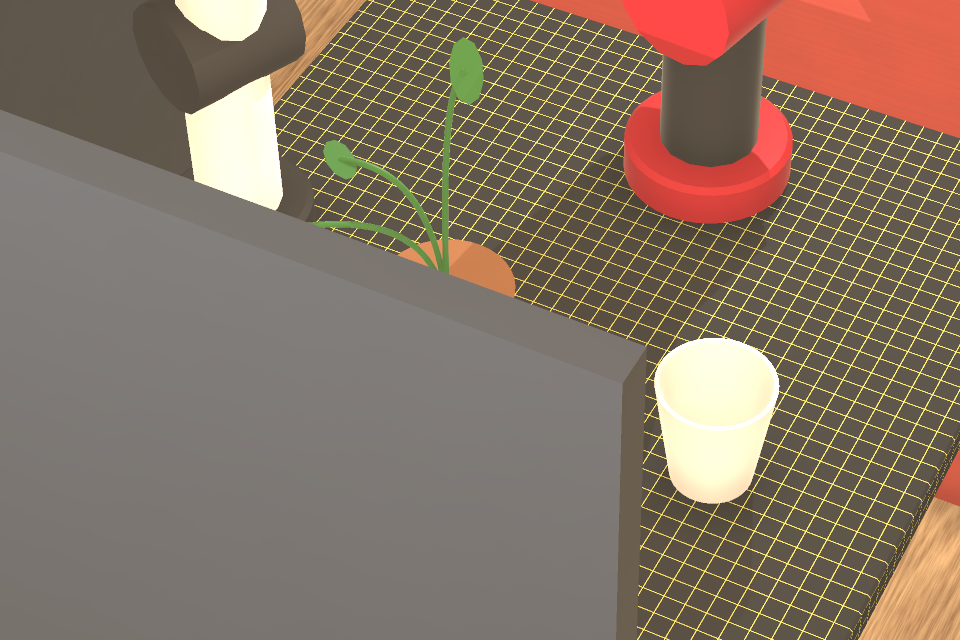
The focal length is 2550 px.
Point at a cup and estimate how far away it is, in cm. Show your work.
Position in the image: (715, 399)
Edge pixels: (683, 493), (730, 340)
Span in the image = sqrt((730 - 683)^2 + (493 - 340)^2) = 160 px
Actual span ≈ 10.2 cm
Depth = focal length * actual span / span in the image = 2550 * 10.2 / 160 = 162.6 cm
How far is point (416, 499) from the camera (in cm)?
101.3
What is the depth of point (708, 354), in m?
1.606
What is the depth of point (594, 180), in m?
1.825
